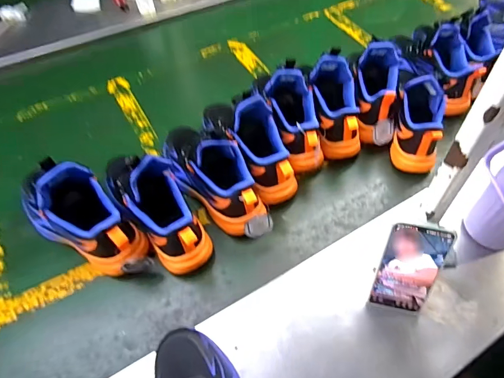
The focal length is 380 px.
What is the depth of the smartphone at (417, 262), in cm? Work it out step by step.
Opposite edges: (426, 225), (397, 308)
Real size across the line of sight ≈ 11.5 cm
Apparent size = sqrt((426 - 397)^2 + (308 - 225)^2) = 88 px
Depth = focal length * real size / apparent size = 380 * 11.5 / 88 = 49.7 cm
